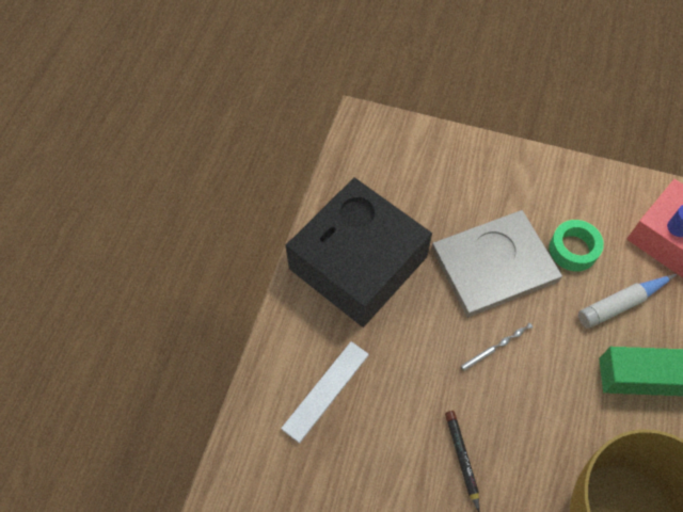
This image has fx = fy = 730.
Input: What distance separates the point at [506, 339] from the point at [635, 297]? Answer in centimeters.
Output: roughly 13.1 cm
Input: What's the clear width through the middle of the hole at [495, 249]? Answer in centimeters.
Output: roughly 4.1 cm
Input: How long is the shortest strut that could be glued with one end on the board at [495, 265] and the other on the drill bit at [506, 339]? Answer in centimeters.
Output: roughly 2.8 cm
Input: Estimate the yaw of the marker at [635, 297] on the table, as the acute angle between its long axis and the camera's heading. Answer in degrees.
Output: roughly 64°
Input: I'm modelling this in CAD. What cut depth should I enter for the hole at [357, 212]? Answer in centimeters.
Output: roughly 0.8 cm
